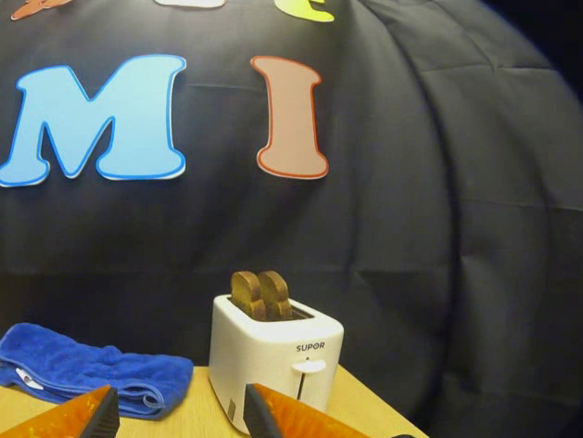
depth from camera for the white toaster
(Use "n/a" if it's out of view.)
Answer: 275 mm.
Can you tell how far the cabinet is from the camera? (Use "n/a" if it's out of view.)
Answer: n/a
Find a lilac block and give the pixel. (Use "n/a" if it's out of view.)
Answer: n/a
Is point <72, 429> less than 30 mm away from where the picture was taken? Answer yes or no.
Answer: No.
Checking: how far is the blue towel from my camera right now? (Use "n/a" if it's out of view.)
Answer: 311 mm or so.
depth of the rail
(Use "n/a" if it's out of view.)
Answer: n/a
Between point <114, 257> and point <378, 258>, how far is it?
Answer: The distance is about 505 mm.
